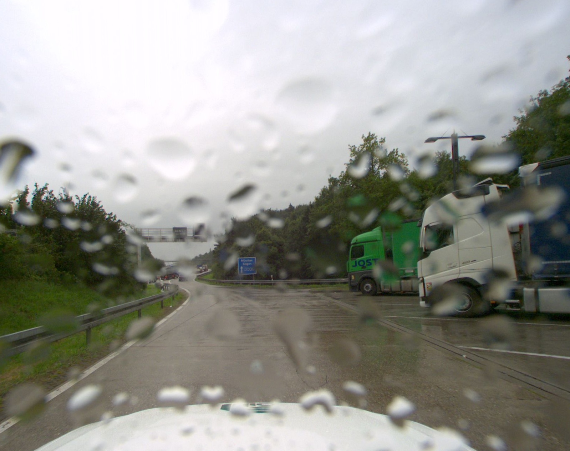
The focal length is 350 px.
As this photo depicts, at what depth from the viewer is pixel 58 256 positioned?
13.9 m

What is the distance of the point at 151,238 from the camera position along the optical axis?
41311 mm

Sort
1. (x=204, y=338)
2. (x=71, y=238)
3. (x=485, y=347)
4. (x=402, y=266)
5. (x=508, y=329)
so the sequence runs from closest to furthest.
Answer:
(x=485, y=347)
(x=204, y=338)
(x=508, y=329)
(x=71, y=238)
(x=402, y=266)

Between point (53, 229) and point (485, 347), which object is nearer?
point (485, 347)

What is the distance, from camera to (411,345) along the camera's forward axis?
279 inches

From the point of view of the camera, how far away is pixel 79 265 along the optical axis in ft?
48.3

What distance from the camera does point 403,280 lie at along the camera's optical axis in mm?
19101

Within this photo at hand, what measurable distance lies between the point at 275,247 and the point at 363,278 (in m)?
30.6

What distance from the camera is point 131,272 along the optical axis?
2103 cm

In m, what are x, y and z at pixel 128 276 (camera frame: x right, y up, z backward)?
(-9.89, -3.16, -20.59)

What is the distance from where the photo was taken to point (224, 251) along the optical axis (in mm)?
62050

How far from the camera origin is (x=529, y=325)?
895 centimetres

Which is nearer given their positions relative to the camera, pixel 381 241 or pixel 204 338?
pixel 204 338

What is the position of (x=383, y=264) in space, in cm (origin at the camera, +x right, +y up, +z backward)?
(537, -224, -1988)

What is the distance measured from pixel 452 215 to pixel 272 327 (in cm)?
644

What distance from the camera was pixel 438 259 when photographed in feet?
37.3

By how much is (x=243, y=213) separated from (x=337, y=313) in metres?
51.6

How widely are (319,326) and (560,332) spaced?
5078 millimetres

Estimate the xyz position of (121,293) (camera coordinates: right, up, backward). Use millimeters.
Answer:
(-9936, -4041, -19596)

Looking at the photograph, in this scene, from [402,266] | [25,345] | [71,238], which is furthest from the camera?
[402,266]

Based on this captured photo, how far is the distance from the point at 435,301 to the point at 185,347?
329 inches

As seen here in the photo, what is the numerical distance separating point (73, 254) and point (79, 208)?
2300mm

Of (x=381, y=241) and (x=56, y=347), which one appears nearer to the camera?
(x=56, y=347)
